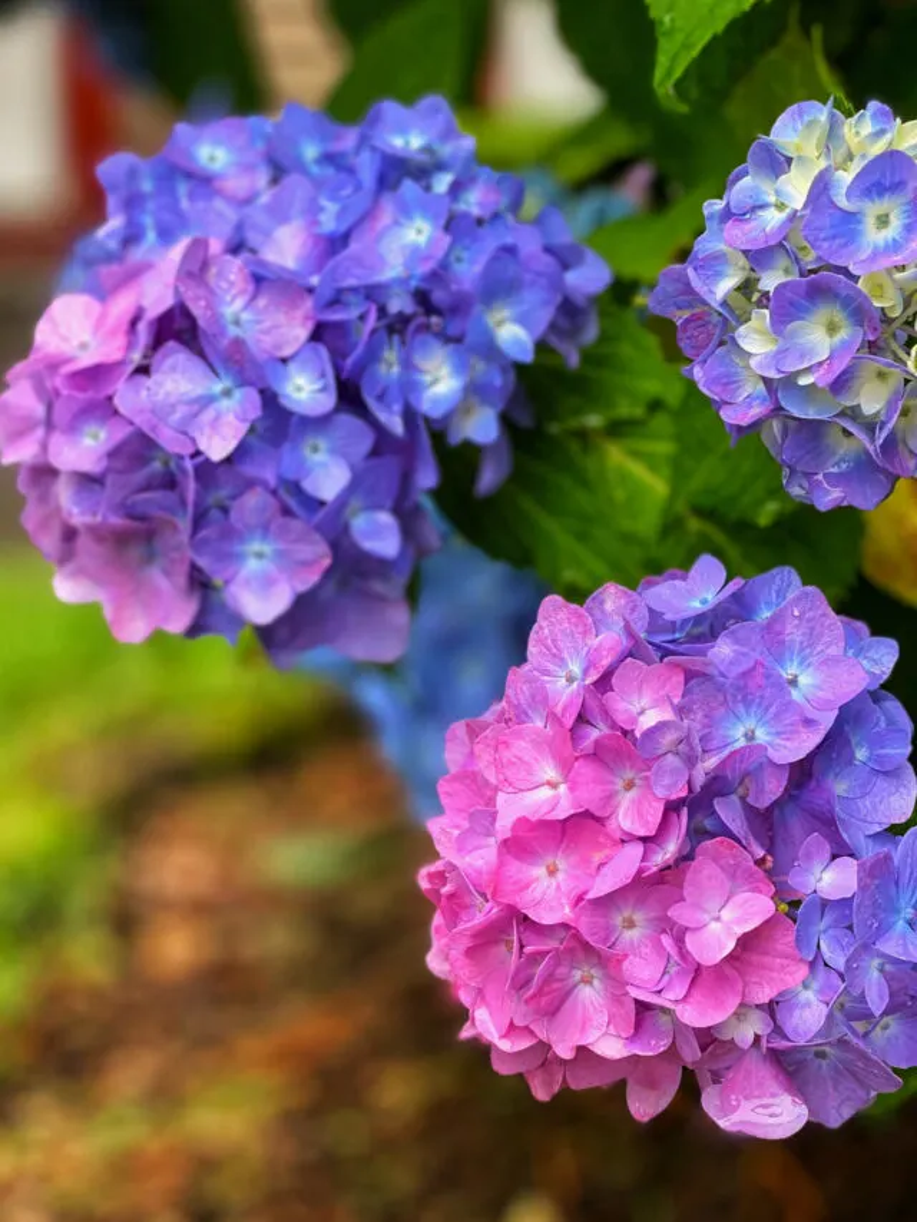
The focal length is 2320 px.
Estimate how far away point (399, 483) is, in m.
0.680
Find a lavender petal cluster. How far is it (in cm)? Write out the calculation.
Location: (284, 373)
Opposite edges: (65, 596), (482, 166)
Size in the image = sqrt((482 - 65)**2 + (596 - 166)**2) = 599 px
Physical size ~ 17.2 cm
Depth = focal length * physical size / size in the image = 2320 * 17.2 / 599 = 66.6 cm
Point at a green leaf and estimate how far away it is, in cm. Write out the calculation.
Location: (583, 463)
Opposite edges: (532, 566), (649, 331)
Size in the image = sqrt((649 - 532)**2 + (566 - 331)**2) = 263 px
Physical size ~ 8.2 cm
Depth = focal length * physical size / size in the image = 2320 * 8.2 / 263 = 72.3 cm
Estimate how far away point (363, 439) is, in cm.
66.3
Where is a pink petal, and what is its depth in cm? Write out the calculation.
Location: (755, 1099)
Opposite edges: (708, 1086), (807, 1115)
Size in the image = sqrt((807 - 708)**2 + (1115 - 1086)**2) = 103 px
Physical size ~ 2.5 cm
Depth = focal length * physical size / size in the image = 2320 * 2.5 / 103 = 56.3 cm
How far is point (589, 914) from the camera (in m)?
0.553
